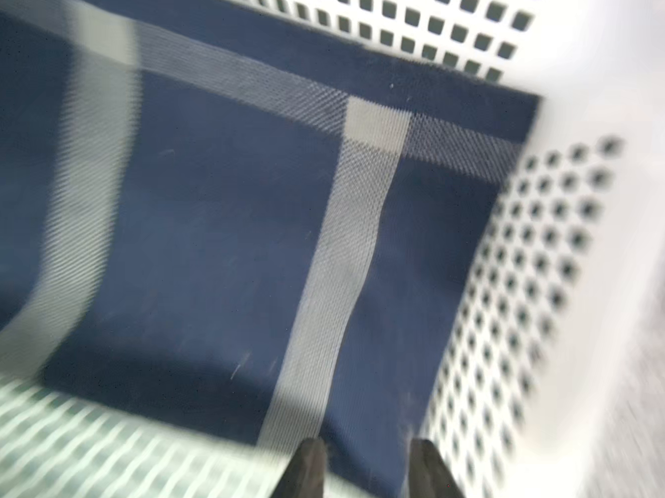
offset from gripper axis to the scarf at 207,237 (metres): 0.09 to the left; 0.02 up
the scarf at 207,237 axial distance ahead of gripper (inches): 5
